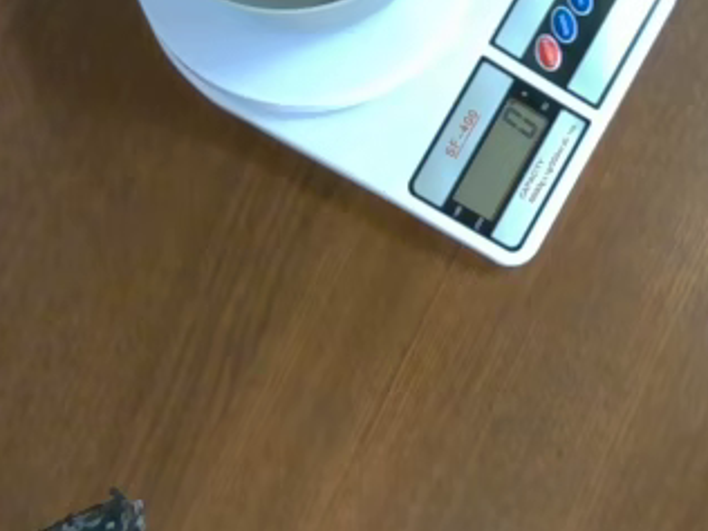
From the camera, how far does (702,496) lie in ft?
0.98

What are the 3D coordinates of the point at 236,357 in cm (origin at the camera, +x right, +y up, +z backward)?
(-5.1, -4.2, -34.3)

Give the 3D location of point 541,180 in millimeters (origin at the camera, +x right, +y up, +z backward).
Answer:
(81, 37, -310)

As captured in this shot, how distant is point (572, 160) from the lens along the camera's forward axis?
12.19 inches

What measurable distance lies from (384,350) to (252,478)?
0.08 m

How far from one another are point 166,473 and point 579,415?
18.7cm

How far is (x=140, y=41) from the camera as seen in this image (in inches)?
14.37

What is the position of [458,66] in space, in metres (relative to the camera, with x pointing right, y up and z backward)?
(0.045, 0.086, -0.314)

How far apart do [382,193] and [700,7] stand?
0.17m

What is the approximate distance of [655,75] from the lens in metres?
0.32

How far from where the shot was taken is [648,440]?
30.7 centimetres

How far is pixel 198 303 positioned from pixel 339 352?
0.223 feet

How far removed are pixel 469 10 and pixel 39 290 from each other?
231mm

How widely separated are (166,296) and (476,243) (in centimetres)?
14.3

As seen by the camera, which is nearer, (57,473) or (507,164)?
(507,164)

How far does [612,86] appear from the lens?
309 millimetres

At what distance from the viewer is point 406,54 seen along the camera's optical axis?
311 mm

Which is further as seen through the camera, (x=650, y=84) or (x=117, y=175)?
(x=117, y=175)

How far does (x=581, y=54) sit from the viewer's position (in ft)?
1.02

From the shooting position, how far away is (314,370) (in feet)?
1.10

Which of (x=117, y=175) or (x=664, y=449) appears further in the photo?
(x=117, y=175)
